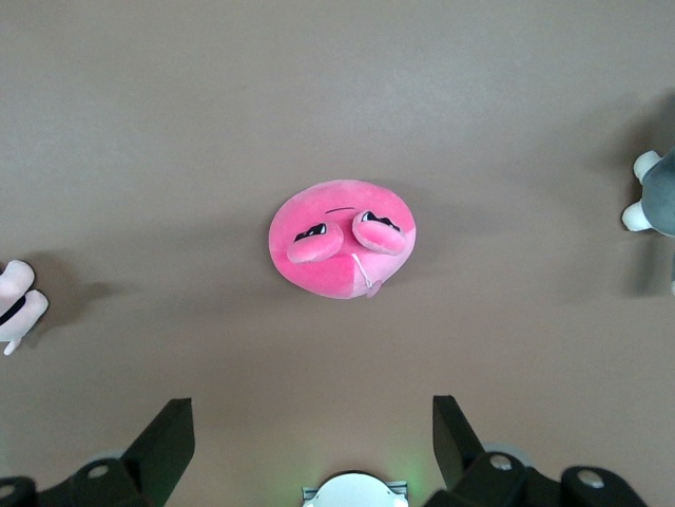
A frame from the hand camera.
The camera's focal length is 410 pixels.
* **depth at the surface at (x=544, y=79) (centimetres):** 54.2
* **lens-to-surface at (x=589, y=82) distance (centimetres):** 54.2
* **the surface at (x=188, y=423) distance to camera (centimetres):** 14.6
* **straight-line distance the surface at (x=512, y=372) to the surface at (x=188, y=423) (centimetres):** 61.6
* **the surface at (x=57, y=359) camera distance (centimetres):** 66.2
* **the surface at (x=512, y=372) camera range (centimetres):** 65.0
